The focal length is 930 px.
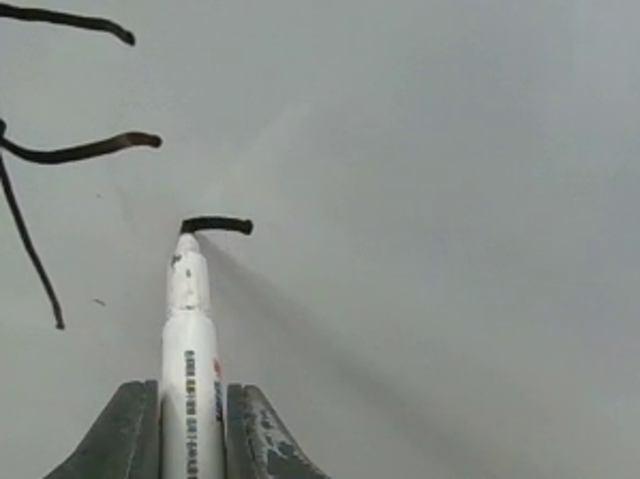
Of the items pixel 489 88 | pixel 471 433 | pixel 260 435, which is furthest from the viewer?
pixel 471 433

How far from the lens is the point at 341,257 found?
0.191 m

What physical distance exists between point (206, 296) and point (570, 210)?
0.228ft

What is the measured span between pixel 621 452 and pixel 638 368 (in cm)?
1.8

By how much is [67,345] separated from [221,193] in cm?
6.6

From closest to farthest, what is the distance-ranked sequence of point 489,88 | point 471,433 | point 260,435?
1. point 260,435
2. point 489,88
3. point 471,433

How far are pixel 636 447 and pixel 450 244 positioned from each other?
0.192 feet

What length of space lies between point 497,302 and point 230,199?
5.8 cm

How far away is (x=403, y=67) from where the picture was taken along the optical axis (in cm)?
16.7

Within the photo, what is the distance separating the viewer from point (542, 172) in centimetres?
17.5

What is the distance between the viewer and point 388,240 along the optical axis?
18.7 centimetres

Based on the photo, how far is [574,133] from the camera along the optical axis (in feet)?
0.558

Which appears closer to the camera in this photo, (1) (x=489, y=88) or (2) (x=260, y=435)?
(2) (x=260, y=435)

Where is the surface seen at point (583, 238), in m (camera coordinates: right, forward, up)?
(0.049, 0.182, 0.000)

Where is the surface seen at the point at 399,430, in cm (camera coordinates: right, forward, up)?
(1.6, 19.8, -4.0)

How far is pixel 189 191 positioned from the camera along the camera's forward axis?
0.195 meters

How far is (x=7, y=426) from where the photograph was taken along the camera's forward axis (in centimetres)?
24.4

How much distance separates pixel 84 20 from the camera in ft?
0.580

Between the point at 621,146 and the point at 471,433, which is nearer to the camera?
the point at 621,146

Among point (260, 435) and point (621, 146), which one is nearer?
point (260, 435)

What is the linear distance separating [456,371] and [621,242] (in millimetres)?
41

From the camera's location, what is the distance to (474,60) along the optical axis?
165mm

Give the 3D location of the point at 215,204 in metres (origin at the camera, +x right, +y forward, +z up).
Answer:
(-0.022, 0.195, 0.007)
